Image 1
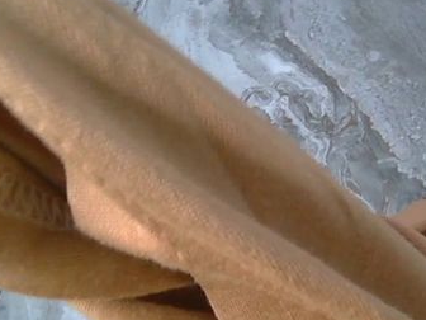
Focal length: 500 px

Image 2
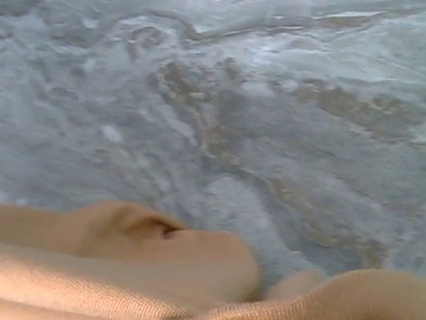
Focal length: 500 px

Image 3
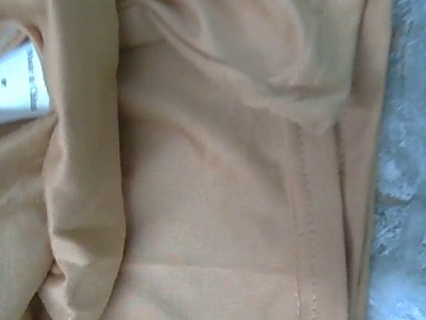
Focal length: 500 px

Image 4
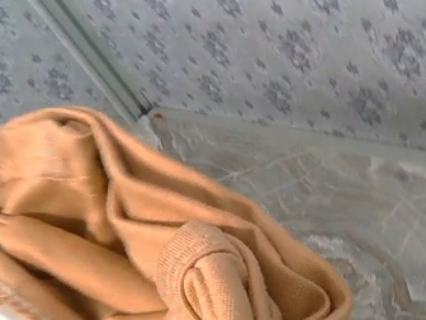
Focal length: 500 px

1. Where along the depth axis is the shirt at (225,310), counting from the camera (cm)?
Depth: 7.6 cm.
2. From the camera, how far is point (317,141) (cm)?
It's 52.2 cm away.
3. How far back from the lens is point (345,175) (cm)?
Looks like 46.8 cm.
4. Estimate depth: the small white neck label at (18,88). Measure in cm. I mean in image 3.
Approximately 17.6 cm.
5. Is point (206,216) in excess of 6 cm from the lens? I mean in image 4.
yep
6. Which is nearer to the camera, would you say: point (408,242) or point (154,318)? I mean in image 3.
That's point (408,242).
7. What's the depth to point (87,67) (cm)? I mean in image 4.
Roughly 75.6 cm.
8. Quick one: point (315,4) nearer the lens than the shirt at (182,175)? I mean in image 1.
nope
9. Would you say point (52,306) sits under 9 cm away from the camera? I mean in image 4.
nope
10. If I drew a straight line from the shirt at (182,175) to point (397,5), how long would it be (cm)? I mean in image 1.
38.1 cm or so.
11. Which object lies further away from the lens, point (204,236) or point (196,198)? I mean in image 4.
Point (196,198).
